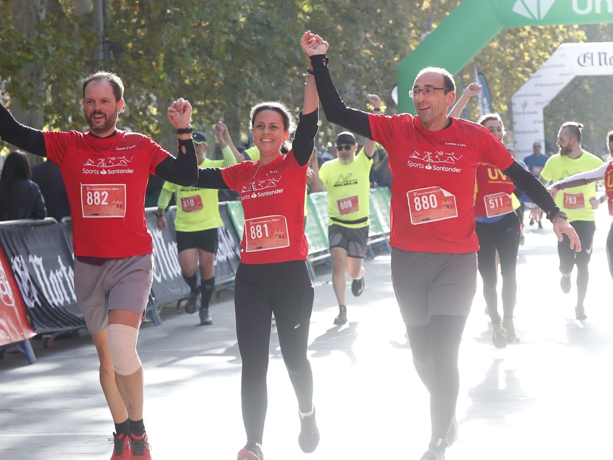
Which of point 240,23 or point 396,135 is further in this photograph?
point 240,23

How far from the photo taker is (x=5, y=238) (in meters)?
11.6

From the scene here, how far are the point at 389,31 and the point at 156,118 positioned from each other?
354 inches

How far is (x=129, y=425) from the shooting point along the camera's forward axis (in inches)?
272

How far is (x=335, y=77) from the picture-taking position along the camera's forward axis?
31.8 m

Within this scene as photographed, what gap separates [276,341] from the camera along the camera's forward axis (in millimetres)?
12675

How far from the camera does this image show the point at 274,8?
95.1 feet

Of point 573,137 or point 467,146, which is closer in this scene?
point 467,146

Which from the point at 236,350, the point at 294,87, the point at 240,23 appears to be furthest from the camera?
the point at 294,87

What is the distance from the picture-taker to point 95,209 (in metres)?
6.76

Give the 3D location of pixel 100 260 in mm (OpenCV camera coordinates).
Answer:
(-1021, 150, 6768)

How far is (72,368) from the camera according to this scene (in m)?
11.0

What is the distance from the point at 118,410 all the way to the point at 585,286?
7265 millimetres

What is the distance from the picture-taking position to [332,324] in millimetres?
13781

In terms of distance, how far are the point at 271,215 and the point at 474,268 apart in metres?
1.02

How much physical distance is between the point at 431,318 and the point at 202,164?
6733 mm

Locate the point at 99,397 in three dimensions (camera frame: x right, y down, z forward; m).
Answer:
(-1.42, 1.15, 9.39)

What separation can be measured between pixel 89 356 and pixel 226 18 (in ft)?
42.7

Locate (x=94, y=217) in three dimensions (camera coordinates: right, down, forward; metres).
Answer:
(-1.05, -0.06, 6.75)

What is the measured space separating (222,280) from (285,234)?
1013 centimetres

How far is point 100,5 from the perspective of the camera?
2510 cm

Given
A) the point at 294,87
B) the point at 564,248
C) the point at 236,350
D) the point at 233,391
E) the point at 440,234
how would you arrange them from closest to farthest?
the point at 440,234
the point at 233,391
the point at 236,350
the point at 564,248
the point at 294,87

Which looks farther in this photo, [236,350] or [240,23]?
[240,23]
